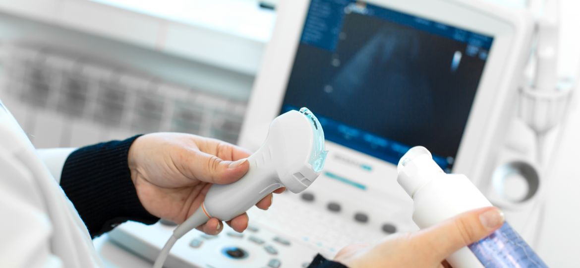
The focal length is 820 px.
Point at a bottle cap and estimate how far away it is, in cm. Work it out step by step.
Location: (416, 169)
Edges: (404, 189), (428, 150)
Apparent size = √((428 − 404)² + (189 − 150)²) = 46 px
Actual size ≈ 3.2 cm
Depth = focal length × actual size / apparent size = 820 × 3.2 / 46 = 57.0 cm
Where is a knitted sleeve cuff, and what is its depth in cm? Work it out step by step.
Location: (103, 186)
Edges: (86, 147), (119, 223)
Apparent size = √((119 − 86)² + (223 − 147)²) = 83 px
Actual size ≈ 7.5 cm
Depth = focal length × actual size / apparent size = 820 × 7.5 / 83 = 74.1 cm
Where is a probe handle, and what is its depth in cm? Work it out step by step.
Location: (243, 188)
Edges: (209, 216), (273, 164)
Apparent size = √((273 − 209)² + (216 − 164)²) = 82 px
Actual size ≈ 6.7 cm
Depth = focal length × actual size / apparent size = 820 × 6.7 / 82 = 67.0 cm
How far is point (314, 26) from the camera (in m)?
0.90
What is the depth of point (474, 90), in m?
0.85
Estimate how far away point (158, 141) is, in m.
0.73
